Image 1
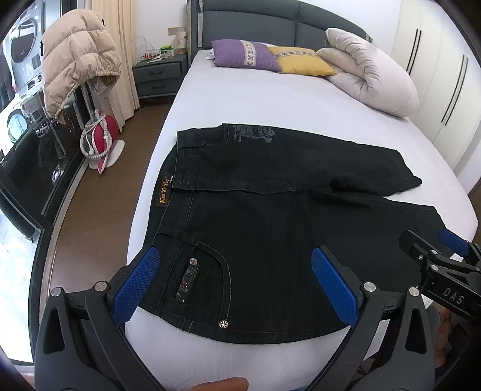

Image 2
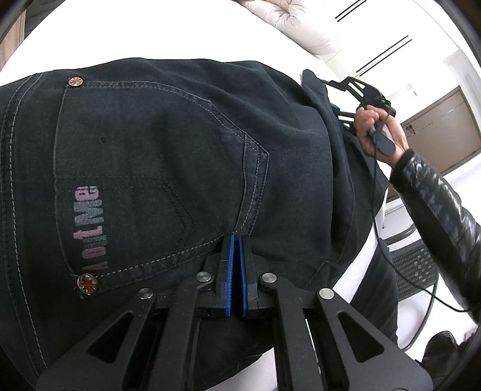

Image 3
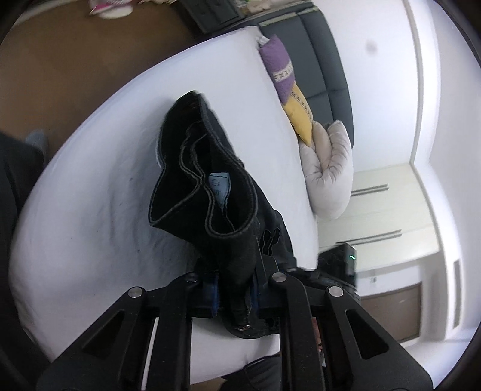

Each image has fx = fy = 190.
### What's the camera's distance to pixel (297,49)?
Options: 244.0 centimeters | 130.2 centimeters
130.2 centimeters

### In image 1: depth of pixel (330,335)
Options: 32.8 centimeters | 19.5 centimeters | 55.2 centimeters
19.5 centimeters

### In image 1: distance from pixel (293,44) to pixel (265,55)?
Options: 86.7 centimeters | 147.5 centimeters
86.7 centimeters

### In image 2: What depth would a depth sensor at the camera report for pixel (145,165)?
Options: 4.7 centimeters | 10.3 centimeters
10.3 centimeters

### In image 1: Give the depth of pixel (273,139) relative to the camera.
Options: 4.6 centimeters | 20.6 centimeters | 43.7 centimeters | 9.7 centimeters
43.7 centimeters

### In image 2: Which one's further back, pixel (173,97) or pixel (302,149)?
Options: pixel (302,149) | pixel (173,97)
pixel (302,149)

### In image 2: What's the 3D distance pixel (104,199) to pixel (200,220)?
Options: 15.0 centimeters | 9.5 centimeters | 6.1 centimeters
6.1 centimeters

